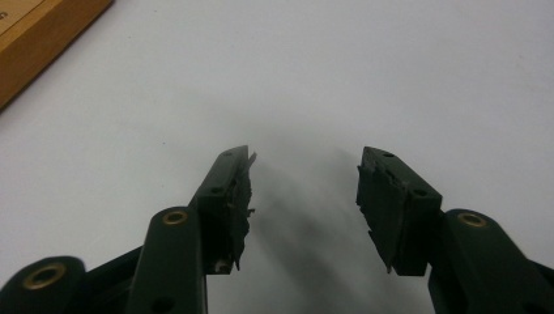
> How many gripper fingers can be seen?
Two gripper fingers can be seen.
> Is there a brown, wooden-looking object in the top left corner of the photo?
Yes, a brown, wooden-looking object is partly visible in the top left corner.
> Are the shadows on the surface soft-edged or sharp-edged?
Soft-edged
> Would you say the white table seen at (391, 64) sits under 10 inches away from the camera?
Yes.
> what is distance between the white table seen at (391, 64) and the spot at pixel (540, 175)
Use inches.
Around 3.4 inches.
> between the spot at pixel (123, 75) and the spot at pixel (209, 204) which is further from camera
The spot at pixel (123, 75).
